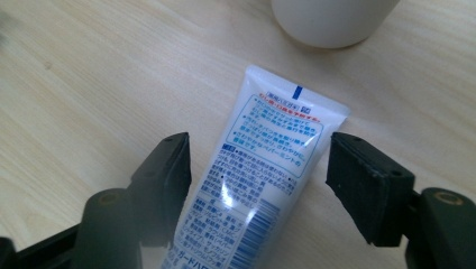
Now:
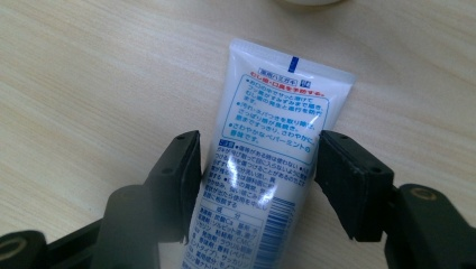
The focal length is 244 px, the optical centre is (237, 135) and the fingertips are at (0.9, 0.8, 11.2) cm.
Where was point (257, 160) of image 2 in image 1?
[252, 165]
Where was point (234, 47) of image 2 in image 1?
[249, 72]
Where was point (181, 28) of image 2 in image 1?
[208, 51]
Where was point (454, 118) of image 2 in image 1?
[436, 160]
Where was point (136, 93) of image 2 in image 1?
[160, 98]
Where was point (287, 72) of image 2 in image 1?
[292, 98]
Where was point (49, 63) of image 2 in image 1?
[95, 63]
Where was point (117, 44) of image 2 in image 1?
[153, 56]
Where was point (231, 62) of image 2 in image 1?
[245, 83]
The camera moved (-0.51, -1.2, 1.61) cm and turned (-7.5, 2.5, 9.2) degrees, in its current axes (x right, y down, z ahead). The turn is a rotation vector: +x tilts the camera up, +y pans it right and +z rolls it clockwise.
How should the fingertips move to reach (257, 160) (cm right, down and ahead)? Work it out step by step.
Match in image 1: (252, 165)
Lens distortion: small
With the camera's turn undone = (252, 165) rotated by (7.5, -2.5, -9.2) degrees = (243, 131)
Disparity in y = 131 − 160 = -29 px
Pixels from centre = 131 − 135 = -4 px
Depth = (focal length × move down − pixels from centre × move ahead) ÷ disparity = (244 × (-1.2) − (-4) × 1.61) ÷ (-29) = (-292.8 − (-6.44)) ÷ (-29) = -286.36 ÷ (-29) = 9.9 cm
Right of the camera = (x − centre x) × depth ÷ focal length = (257 − 237) × 9.9 ÷ 244 = 0.8 cm
Down from the camera = (y − centre y) × depth ÷ focal length = (160 − 135) × 9.9 ÷ 244 = 1.0 cm
From the fingertips = (right, down, depth) − fingertips = (0.8, 1.0, 9.9) − (0.9, 0.8, 11.2) = (-0.1, 0.2, -1.3) cm
Between the fingers? yes
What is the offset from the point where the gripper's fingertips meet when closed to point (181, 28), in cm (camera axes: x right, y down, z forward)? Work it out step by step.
Match in image 1: (208, 51)
Lens distortion: small
With the camera's turn undone = (208, 51) rotated by (7.5, -2.5, -9.2) degrees = (179, 20)
Disparity in y = 20 − 28 = -8 px, too small to triangulate
Estimated depth ≈ 13.2 cm
Right of the camera = (x − centre x) × depth ÷ focal length = (181 − 237) × 13.2 ÷ 244 = -3.0 cm
Down from the camera = (y − centre y) × depth ÷ focal length = (28 − 135) × 13.2 ÷ 244 = -5.8 cm
From the fingertips = (right, down, depth) − fingertips = (-3.0, -5.8, 13.2) − (0.9, 0.8, 11.2) = (-3.9, -6.6, 2.0) cm
Between the fingers? no
